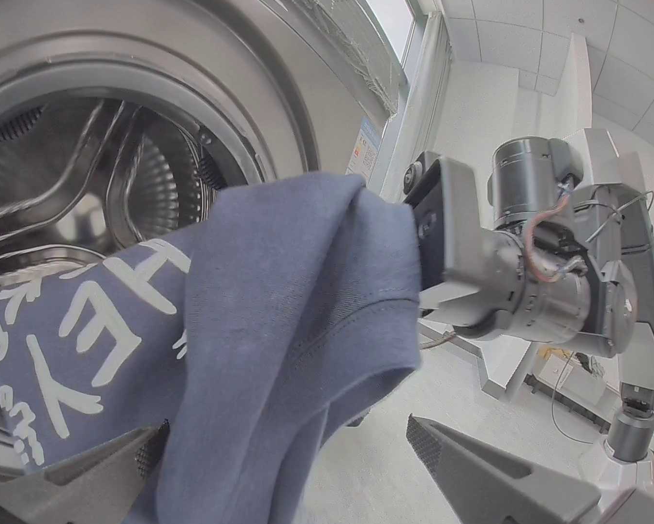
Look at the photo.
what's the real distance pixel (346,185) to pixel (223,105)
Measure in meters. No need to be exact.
0.14 metres

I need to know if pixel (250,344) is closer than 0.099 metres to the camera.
yes

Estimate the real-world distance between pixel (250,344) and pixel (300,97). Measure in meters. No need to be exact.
0.23 metres

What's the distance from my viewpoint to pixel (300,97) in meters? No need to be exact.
0.22 metres

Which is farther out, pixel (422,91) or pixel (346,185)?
pixel (422,91)

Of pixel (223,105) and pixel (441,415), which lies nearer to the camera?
pixel (223,105)

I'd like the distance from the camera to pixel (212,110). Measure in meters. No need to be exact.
0.16 metres

